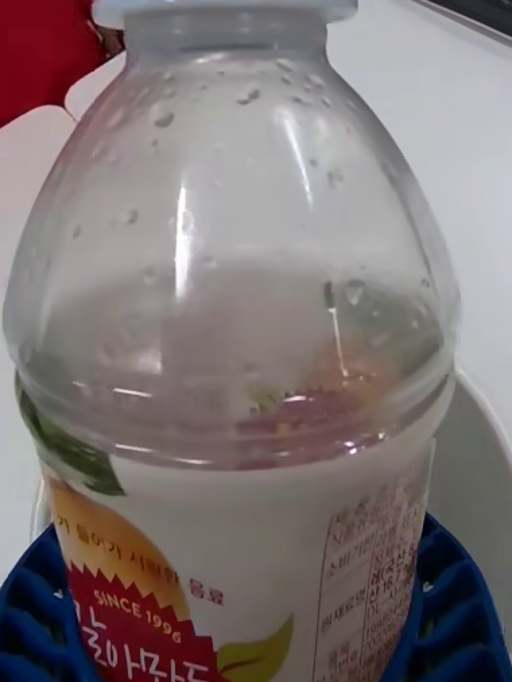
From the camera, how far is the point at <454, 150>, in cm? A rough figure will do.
55 cm
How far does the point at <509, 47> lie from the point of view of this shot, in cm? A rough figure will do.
60 cm
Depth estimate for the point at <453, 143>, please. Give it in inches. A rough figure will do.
22 in
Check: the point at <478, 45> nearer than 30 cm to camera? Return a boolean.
False
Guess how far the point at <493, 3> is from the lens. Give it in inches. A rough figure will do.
24 in
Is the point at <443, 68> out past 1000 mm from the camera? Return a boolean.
False
